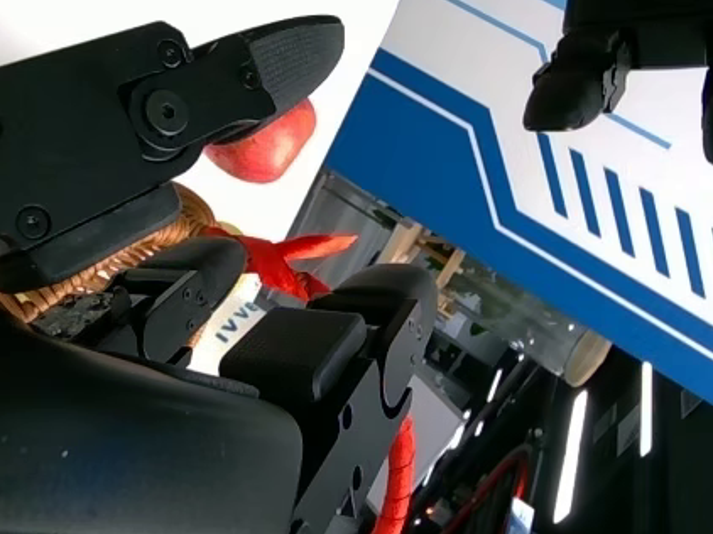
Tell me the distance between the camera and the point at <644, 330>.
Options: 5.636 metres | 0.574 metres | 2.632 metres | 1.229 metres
1.229 metres
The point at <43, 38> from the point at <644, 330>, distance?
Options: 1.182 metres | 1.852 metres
1.182 metres
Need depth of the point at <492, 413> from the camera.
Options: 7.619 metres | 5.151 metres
5.151 metres
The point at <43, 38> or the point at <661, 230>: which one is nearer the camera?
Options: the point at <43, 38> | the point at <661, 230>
the point at <43, 38>
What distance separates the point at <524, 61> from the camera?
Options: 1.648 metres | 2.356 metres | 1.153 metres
1.153 metres
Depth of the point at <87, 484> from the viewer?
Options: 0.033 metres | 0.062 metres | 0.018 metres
0.062 metres
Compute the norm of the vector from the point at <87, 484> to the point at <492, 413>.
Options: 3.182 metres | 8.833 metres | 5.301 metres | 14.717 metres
5.301 metres
